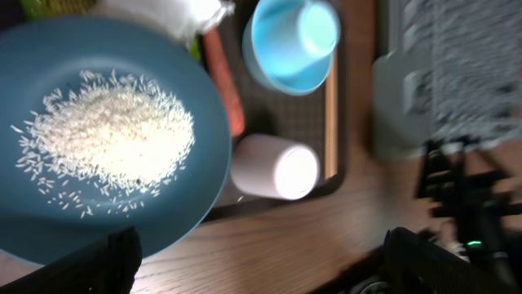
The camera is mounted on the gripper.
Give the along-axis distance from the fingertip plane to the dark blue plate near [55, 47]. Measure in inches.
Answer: Roughly 6 inches.
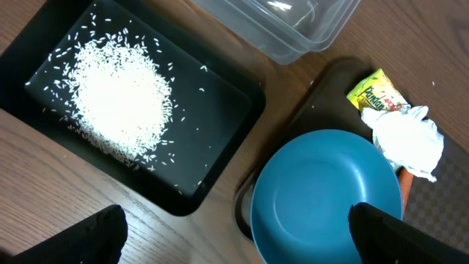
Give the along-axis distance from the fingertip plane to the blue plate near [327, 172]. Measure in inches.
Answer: Roughly 8 inches.
